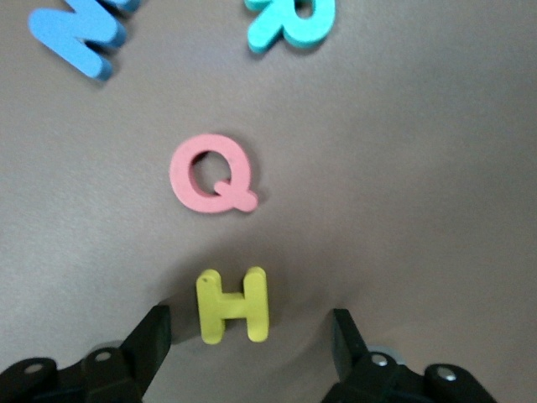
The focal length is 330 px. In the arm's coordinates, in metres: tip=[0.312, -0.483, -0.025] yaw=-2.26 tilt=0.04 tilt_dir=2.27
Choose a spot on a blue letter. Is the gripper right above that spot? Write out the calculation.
Blue letter: at (303, 33)
Spot straight below the gripper: (250, 328)
Error right in the picture ≈ 0.025 m
Error up in the picture ≈ 0.131 m
Picture right, in the arm's axes = (cos(yaw), sin(yaw)) = (cos(-2.26), sin(-2.26)) = (-0.636, -0.772)
Picture up, in the arm's axes = (-sin(yaw), cos(yaw)) = (0.772, -0.636)
Move = error right · picture right + error up · picture up = 0.025 · (-0.636, -0.772) + 0.131 · (0.772, -0.636) = (0.085, -0.103) m
New position = tip + move = (0.312, -0.483) + (0.085, -0.103) = (0.397, -0.586) m
Length of the move = √(0.085² + (-0.103)²) = 0.134 m
Lined up (within 0.02 m)? 0.134 ≥ 0.02, so no
